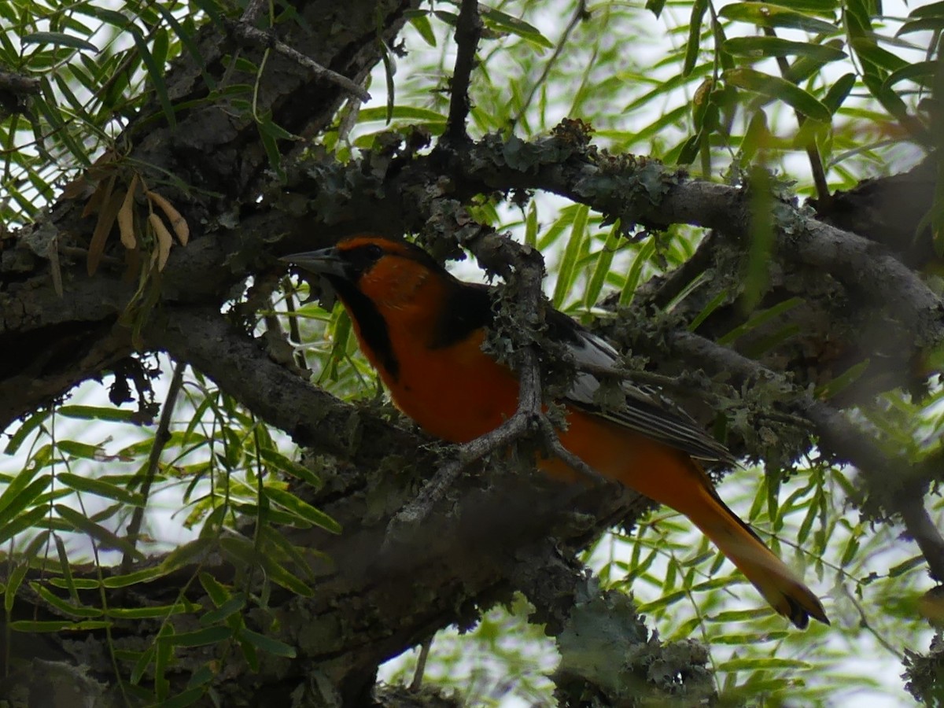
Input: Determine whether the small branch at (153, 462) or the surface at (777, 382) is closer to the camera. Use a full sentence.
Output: From the camera's viewpoint, the closer of the small branch at (153, 462) and the surface at (777, 382) is the surface at (777, 382).
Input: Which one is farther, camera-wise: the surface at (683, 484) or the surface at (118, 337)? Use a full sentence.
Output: Between the surface at (118, 337) and the surface at (683, 484), the one that lies farther from the camera is the surface at (683, 484).
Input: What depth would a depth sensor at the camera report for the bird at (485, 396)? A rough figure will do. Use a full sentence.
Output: The camera is separated from the bird at (485, 396) by 46 centimeters.
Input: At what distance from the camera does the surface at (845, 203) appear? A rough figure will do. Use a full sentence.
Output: By my estimate, the surface at (845, 203) is 45 centimeters from the camera.
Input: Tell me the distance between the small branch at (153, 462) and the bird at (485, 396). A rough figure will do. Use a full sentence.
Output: The small branch at (153, 462) and the bird at (485, 396) sit about 10 centimeters from each other.
